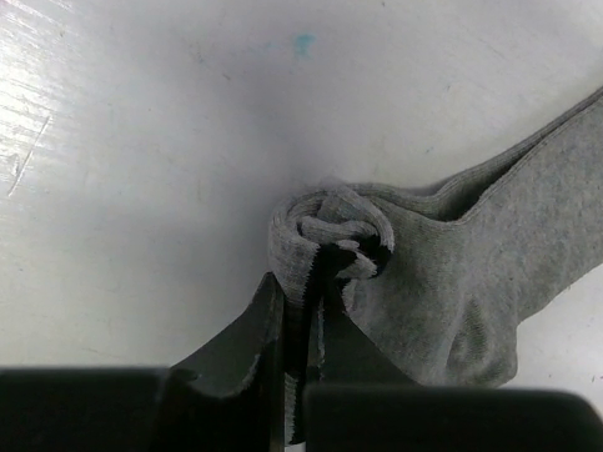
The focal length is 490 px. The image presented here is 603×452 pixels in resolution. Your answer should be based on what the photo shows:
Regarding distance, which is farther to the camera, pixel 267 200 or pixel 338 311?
pixel 267 200

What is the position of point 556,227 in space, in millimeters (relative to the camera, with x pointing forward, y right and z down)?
(183, 98, 1)

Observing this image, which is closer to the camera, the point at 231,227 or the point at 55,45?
the point at 55,45

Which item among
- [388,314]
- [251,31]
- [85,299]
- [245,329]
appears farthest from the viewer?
[388,314]

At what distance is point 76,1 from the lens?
114 mm

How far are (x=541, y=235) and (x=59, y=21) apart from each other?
17.1 centimetres

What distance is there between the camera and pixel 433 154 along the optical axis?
15.8 centimetres

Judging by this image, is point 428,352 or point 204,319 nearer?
point 204,319

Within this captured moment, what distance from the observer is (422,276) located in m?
0.174

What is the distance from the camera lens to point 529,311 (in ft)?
0.665

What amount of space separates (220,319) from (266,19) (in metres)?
0.095

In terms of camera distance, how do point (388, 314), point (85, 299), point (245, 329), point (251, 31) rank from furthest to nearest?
point (388, 314) > point (85, 299) > point (251, 31) > point (245, 329)

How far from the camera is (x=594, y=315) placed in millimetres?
223

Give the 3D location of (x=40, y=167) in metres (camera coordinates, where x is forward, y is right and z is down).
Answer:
(0.128, -0.067, -0.015)

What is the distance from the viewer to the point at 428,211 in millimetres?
165

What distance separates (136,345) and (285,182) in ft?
0.239

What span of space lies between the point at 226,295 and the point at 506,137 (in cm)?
10.8

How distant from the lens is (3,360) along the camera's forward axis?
15.2 cm

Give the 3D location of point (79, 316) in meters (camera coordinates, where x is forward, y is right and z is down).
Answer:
(0.152, -0.068, 0.028)

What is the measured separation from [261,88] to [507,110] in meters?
0.082

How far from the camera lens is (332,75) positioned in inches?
5.40

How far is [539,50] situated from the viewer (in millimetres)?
150
